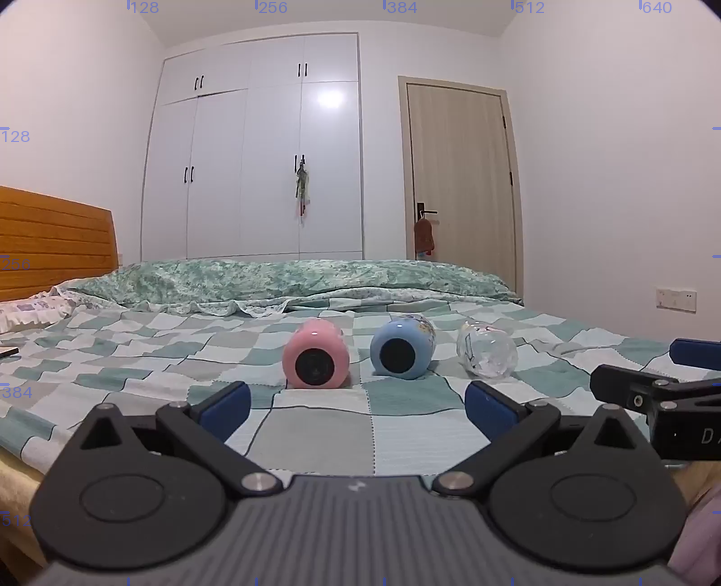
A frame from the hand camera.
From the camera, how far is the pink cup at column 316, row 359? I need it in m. 0.38
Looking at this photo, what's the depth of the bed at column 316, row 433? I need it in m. 0.27
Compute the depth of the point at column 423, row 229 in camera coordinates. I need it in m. 2.26
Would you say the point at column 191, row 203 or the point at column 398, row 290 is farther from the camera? point at column 191, row 203
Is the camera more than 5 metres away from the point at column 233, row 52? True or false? false
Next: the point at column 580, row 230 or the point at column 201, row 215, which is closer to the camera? point at column 580, row 230
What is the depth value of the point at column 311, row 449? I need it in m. 0.24
